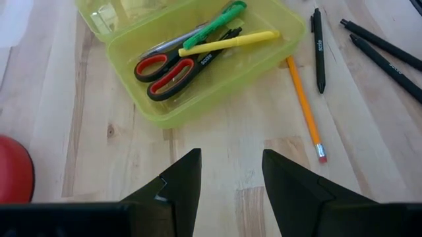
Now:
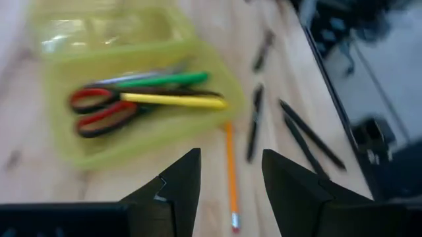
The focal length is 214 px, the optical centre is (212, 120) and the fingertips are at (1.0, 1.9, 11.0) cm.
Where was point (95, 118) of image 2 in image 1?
[164, 82]
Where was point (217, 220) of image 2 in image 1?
[302, 153]
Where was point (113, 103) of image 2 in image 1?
[175, 64]
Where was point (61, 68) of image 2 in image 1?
[121, 43]
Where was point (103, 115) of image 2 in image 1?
[170, 77]
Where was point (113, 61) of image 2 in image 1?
[162, 25]
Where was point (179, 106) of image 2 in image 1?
[232, 48]
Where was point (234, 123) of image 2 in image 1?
[296, 58]
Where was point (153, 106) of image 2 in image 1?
[210, 56]
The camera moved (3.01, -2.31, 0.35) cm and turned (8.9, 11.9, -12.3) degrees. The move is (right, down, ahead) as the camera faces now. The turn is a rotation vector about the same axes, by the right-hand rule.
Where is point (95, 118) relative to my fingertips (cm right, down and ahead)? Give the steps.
Match in image 1: (164, 82)
Lens distortion: small
Without the rotation = (164, 82) rotated by (-8.9, -11.9, 12.3) degrees = (122, 99)
Shift in x = 122 - 95 = 27 px
Pixels from centre = 122 - 212 = -90 px
Depth = (focal length * move right - pixels from centre * move ahead) / shift = (214 * 3.01 - (-90) * 0.35) / 27 = (644.14 - (-31.5)) / 27 = 675.64 / 27 = 25.0 cm
Right of the camera = (x - centre x) * depth / focal length = (95 - 212) * 25.0 / 214 = -13.7 cm
Down from the camera = (y - centre y) * depth / focal length = (118 - 120) * 25.0 / 214 = -0.2 cm
From the fingertips = (right, down, depth) - fingertips = (-13.7, -0.2, 25.0) - (1.0, 1.9, 11.0) = (-14.7, -2.1, 14.0) cm
Between the fingers? no
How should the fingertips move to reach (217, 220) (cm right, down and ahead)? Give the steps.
Match in image 1: (302, 153)
Lens distortion: small
Without the rotation = (302, 153) rotated by (-8.9, -11.9, 12.3) degrees = (244, 199)
Shift in x = 244 - 217 = 27 px
Pixels from centre = 244 - 212 = 32 px
Depth = (focal length * move right - pixels from centre * move ahead) / shift = (214 * 3.01 - 32 * 0.35) / 27 = (644.14 - 11.2) / 27 = 632.94 / 27 = 23.4 cm
Right of the camera = (x - centre x) * depth / focal length = (217 - 212) * 23.4 / 214 = 0.5 cm
Down from the camera = (y - centre y) * depth / focal length = (220 - 120) * 23.4 / 214 = 10.9 cm
From the fingertips = (right, down, depth) - fingertips = (0.5, 10.9, 23.4) - (1.0, 1.9, 11.0) = (-0.5, 9.0, 12.4) cm
Between the fingers? no
